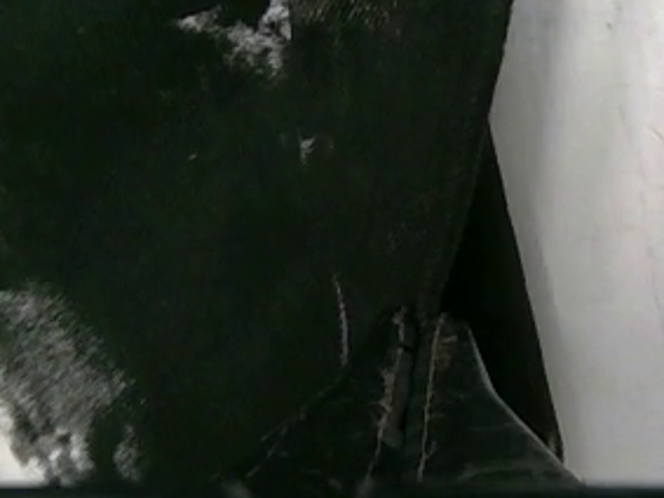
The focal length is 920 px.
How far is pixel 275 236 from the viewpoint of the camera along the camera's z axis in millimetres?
177

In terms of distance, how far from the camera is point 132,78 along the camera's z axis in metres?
0.176

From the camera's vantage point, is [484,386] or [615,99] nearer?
[484,386]

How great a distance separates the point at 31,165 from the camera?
186 millimetres

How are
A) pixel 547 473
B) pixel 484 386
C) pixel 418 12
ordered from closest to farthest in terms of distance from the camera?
1. pixel 547 473
2. pixel 484 386
3. pixel 418 12

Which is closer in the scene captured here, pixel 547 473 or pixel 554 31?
pixel 547 473

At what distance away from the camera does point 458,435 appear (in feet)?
0.303

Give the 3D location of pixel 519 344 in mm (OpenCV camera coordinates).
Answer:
(36, 18, 174)

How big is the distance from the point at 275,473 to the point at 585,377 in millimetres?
108

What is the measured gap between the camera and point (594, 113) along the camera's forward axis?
0.542ft

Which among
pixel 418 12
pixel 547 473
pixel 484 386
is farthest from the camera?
pixel 418 12

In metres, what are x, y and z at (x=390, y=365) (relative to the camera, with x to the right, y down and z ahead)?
(0.008, 0.015, 0.118)

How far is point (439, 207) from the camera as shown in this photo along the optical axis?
0.542 ft

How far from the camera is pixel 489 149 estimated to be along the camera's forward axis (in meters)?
0.168

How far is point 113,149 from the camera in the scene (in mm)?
182

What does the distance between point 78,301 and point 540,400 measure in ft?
0.307

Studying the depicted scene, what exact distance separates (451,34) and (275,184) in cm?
4.3

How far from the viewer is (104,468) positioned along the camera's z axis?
201 millimetres

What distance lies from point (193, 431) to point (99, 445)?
22 millimetres

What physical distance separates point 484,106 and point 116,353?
0.089 meters

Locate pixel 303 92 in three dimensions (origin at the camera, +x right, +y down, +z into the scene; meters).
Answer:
(-0.005, -0.028, 0.169)

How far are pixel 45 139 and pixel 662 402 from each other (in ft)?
0.425
